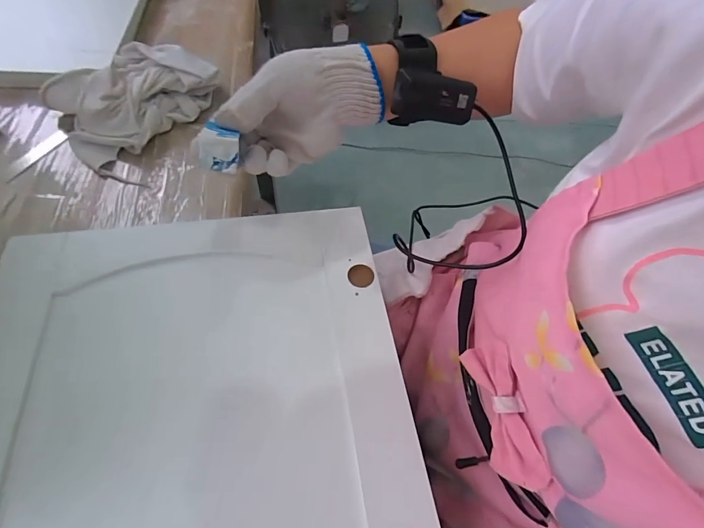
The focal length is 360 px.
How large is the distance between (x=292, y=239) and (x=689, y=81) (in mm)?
299

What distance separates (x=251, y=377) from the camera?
0.312 m

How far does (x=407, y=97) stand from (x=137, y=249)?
27.6 cm

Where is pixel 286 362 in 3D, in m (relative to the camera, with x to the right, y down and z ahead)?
(-0.058, 0.088, 0.319)

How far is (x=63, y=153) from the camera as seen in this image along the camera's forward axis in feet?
1.322

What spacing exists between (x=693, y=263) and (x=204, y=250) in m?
0.349

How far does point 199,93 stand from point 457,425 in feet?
1.609

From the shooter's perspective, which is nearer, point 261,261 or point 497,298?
point 497,298

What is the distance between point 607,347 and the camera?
18.4 cm

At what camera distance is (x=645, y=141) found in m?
0.181

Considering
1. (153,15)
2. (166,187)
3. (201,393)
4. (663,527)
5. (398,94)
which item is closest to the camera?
(663,527)

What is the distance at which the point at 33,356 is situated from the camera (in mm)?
287

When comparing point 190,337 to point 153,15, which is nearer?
point 190,337

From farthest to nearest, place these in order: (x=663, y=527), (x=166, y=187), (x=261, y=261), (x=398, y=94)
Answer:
(x=166, y=187), (x=261, y=261), (x=398, y=94), (x=663, y=527)

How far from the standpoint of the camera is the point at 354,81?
0.936 ft

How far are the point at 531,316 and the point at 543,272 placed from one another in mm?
28

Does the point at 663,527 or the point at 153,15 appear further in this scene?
the point at 153,15

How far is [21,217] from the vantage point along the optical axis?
14.30 inches

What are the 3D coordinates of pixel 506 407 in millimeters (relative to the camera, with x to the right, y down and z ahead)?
(104, 97, 242)

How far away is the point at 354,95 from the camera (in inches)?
11.40

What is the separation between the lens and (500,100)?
0.348 m

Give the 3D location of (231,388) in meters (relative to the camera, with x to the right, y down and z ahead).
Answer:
(-0.103, 0.106, 0.306)

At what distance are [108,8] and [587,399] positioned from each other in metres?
0.856
